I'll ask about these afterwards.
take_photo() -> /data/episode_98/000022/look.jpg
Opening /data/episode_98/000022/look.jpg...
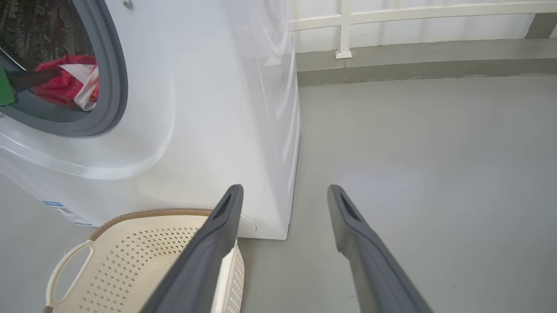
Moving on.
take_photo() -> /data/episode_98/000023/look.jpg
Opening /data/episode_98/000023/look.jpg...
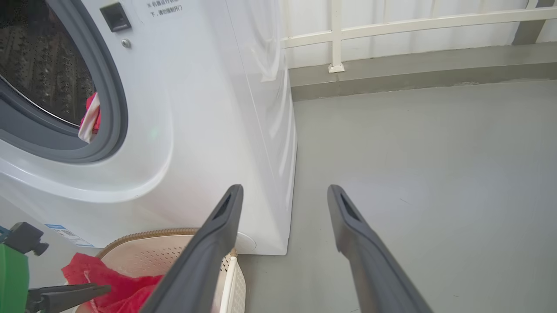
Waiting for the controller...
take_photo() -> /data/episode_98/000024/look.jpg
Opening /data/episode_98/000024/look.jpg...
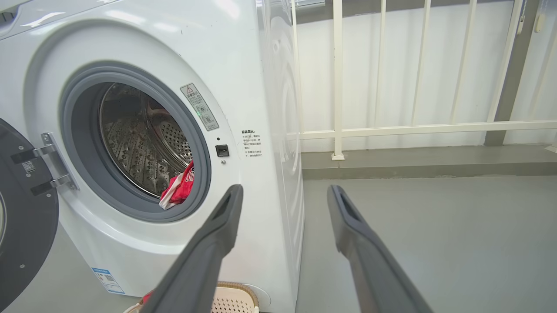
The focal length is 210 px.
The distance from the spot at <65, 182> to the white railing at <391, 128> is one hundred thirty-nine centimetres.
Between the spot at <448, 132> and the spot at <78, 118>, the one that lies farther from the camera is the spot at <448, 132>.
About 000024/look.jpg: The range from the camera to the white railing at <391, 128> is one hundred twenty-one centimetres.
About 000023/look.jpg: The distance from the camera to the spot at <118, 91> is twenty-five centimetres.
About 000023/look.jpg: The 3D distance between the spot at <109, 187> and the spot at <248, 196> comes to twenty-six centimetres.
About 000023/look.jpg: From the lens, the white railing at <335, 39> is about ninety-nine centimetres away.
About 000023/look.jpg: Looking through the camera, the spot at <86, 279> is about thirty-two centimetres away.
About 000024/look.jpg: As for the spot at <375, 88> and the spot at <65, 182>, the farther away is the spot at <375, 88>.
